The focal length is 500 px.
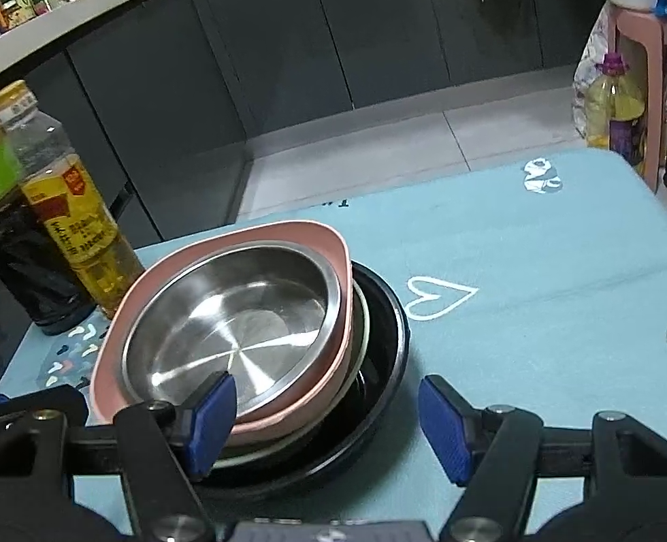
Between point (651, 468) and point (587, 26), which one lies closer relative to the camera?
point (651, 468)

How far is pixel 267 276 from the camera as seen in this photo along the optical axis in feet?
0.95

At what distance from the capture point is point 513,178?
417mm

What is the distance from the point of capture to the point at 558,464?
0.276 feet

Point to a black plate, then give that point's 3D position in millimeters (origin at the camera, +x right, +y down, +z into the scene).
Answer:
(384, 348), at (26, 39, 255)

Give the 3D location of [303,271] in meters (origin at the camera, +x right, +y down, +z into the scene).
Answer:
(-0.016, 0.000, 0.274)

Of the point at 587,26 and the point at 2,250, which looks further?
the point at 587,26

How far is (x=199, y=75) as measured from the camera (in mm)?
1405

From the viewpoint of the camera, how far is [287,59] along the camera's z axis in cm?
158.6

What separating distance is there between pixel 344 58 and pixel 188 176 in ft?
2.31

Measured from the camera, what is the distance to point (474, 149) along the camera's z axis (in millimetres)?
1485

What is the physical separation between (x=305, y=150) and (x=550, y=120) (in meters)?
0.86

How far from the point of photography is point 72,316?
0.43 m

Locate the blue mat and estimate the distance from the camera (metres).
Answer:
[561, 280], 0.316 metres

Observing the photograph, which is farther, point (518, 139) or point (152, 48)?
point (518, 139)

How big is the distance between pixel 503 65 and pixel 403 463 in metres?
1.63

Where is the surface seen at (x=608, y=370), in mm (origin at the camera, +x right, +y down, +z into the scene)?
(157, 57, 255)

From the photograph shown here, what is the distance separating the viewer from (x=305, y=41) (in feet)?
5.07

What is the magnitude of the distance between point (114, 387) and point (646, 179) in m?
1.29
